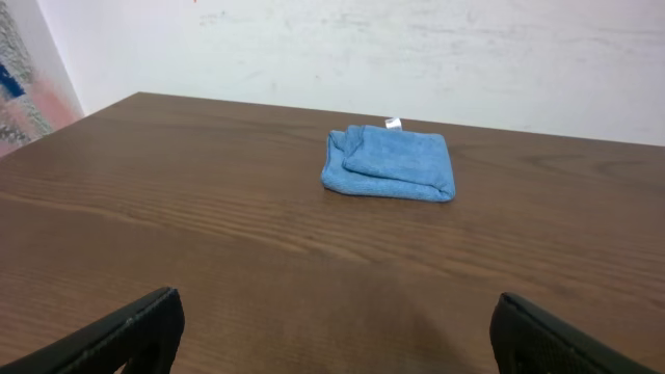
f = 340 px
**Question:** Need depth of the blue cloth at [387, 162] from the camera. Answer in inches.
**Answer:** 16.5 inches

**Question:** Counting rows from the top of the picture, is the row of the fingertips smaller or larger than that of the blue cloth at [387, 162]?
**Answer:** larger

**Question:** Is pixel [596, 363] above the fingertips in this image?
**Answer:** no

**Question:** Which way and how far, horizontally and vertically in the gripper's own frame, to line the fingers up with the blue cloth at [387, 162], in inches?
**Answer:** 2.5 inches right, 3.3 inches down

